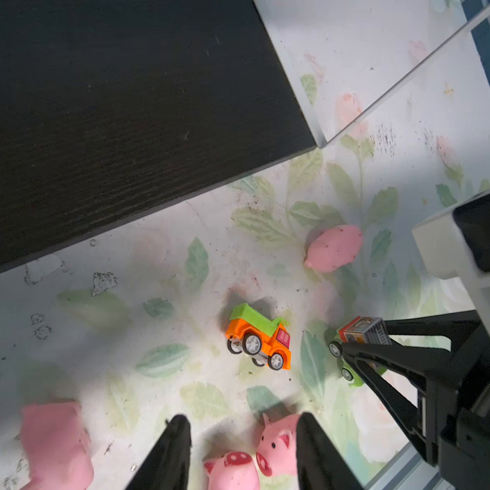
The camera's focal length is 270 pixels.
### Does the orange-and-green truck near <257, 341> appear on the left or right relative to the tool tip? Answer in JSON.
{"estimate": "right"}

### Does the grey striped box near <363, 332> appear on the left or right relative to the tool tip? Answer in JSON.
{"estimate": "right"}

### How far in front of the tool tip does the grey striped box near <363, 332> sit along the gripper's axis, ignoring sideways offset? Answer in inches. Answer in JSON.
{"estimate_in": 4.1}

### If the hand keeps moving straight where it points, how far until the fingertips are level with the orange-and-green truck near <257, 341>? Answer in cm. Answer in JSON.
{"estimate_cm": 7.8}

